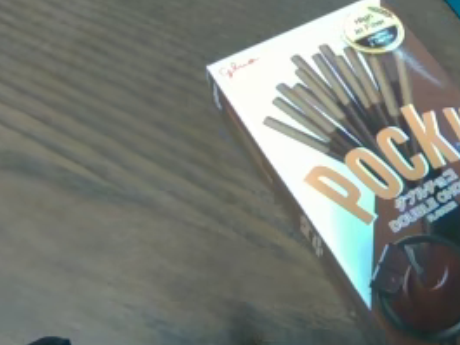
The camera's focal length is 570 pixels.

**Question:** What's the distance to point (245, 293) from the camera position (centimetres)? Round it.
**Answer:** 19 cm

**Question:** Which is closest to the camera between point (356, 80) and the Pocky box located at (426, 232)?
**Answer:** The Pocky box located at (426, 232)

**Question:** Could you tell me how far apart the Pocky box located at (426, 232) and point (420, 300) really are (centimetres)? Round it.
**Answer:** 2 cm

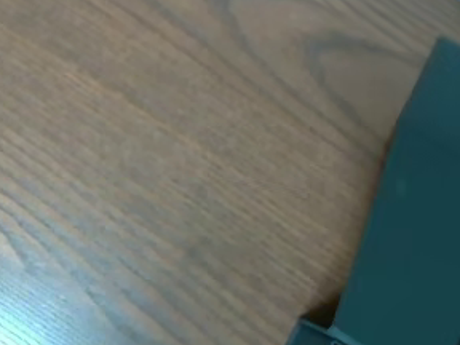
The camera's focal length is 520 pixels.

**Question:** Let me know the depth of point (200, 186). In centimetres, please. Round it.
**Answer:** 38 cm

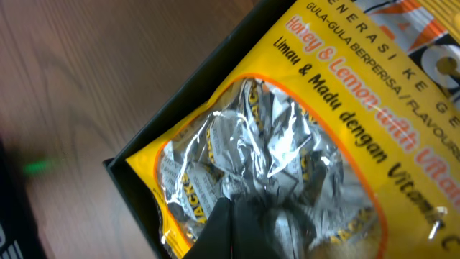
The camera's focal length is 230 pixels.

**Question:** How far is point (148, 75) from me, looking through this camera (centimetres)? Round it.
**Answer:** 22 cm

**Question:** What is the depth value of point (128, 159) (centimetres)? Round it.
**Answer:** 13 cm

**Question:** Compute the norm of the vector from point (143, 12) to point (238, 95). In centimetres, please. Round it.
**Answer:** 18 cm

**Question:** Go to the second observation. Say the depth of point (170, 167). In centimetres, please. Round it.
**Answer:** 38 cm

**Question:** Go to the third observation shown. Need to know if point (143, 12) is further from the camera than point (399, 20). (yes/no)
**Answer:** Yes

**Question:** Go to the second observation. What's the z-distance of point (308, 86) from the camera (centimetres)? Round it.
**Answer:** 40 cm

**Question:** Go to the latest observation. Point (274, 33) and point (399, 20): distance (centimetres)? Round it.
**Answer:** 4 cm

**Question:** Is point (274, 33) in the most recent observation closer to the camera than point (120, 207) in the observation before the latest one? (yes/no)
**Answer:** Yes

